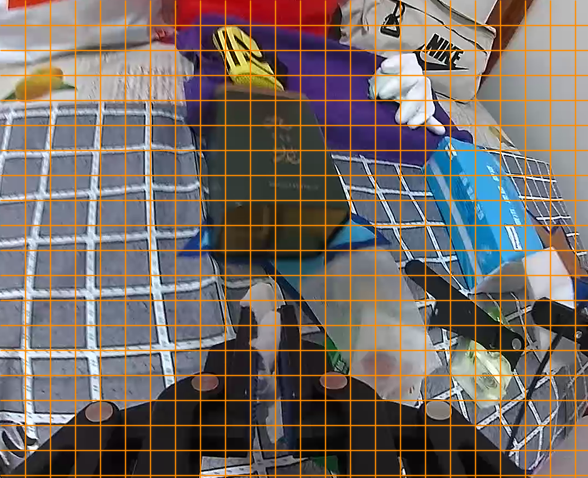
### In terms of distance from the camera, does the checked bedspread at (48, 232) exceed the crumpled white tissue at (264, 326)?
Yes

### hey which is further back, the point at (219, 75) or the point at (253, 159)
The point at (219, 75)

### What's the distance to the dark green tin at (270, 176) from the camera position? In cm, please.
19.6 cm

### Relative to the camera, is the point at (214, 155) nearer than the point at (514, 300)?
Yes

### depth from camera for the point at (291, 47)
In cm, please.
41.5 cm

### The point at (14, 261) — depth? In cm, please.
16.7 cm

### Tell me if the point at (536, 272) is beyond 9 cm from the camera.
Yes

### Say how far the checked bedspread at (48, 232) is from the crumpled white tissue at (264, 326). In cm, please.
17.8 cm

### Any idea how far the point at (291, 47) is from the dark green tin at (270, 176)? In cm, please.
31.5 cm

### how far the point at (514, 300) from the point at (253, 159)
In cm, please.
30.2 cm

